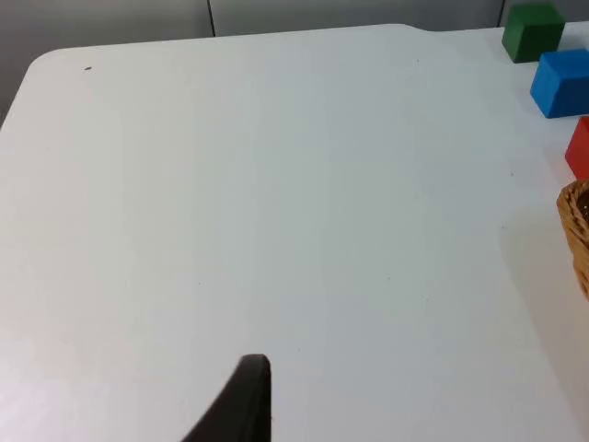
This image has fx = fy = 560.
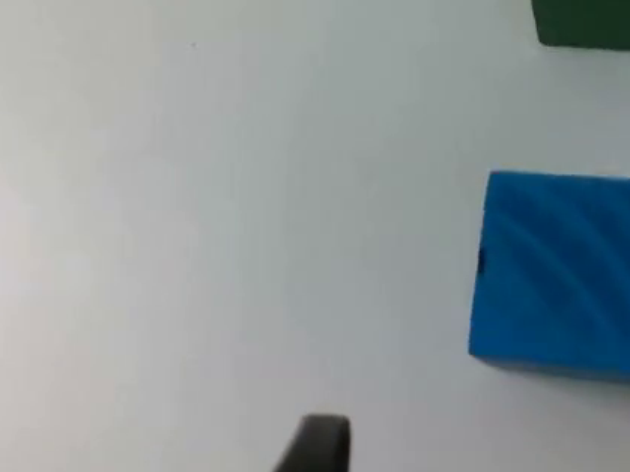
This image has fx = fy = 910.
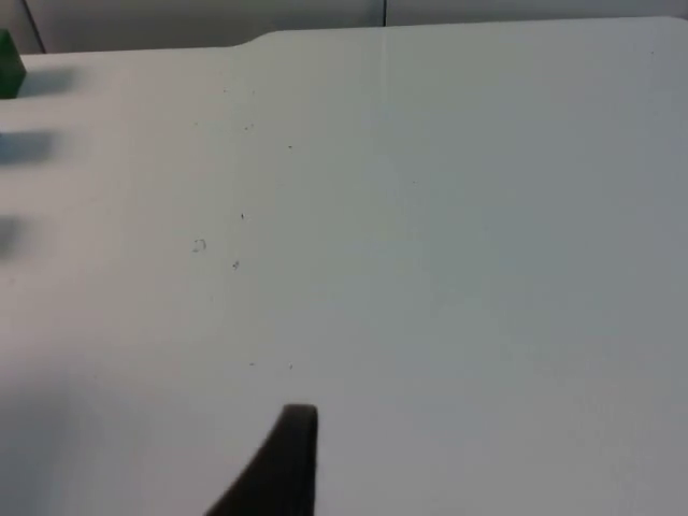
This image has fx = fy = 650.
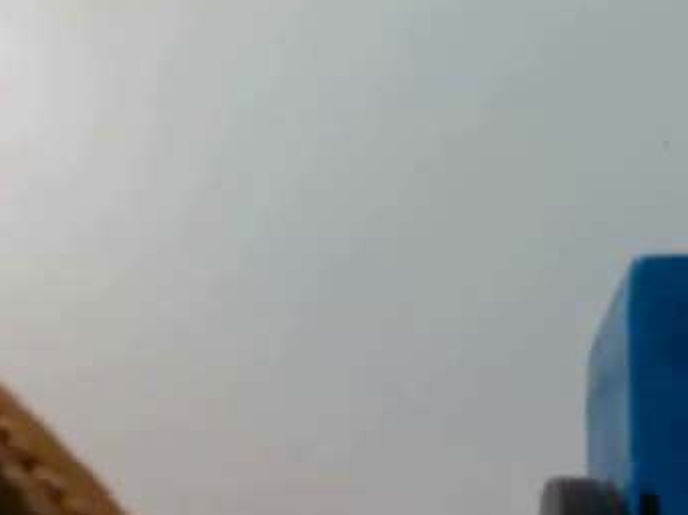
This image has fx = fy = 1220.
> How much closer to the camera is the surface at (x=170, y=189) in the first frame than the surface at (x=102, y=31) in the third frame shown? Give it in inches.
7.8 in
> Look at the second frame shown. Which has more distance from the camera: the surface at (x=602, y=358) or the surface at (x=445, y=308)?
the surface at (x=445, y=308)
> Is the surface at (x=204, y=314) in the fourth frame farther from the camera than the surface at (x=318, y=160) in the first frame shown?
nope
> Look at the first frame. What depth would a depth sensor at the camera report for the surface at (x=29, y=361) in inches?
17.7 in
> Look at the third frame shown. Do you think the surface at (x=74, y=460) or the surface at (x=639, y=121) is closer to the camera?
the surface at (x=74, y=460)
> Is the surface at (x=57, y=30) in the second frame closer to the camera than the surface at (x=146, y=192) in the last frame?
yep
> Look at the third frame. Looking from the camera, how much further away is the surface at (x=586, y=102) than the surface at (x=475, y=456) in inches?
9.5 in
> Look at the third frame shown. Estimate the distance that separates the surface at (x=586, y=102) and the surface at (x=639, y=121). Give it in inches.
2.0 in
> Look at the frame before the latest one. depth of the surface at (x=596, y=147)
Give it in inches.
23.4 in
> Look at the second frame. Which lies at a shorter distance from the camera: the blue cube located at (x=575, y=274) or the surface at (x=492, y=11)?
the blue cube located at (x=575, y=274)
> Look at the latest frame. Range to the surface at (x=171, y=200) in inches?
20.2 in
